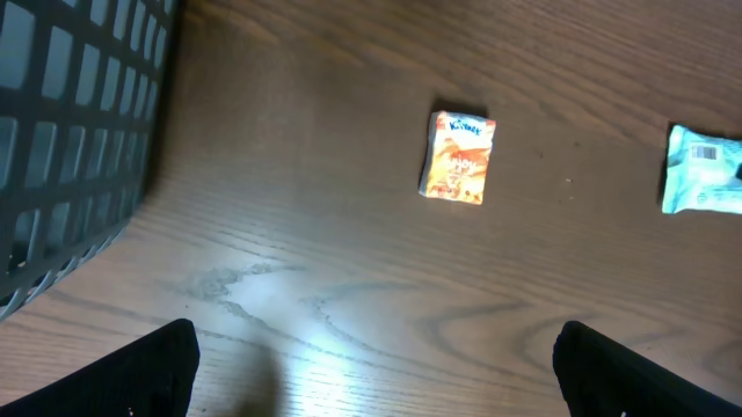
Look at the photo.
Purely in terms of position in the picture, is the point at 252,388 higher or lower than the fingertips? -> The point at 252,388 is lower in the picture.
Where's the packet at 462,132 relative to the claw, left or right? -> The answer is right.
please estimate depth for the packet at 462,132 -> 30.9 centimetres from the camera.
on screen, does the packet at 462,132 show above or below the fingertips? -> The packet at 462,132 appears above the fingertips in the image.
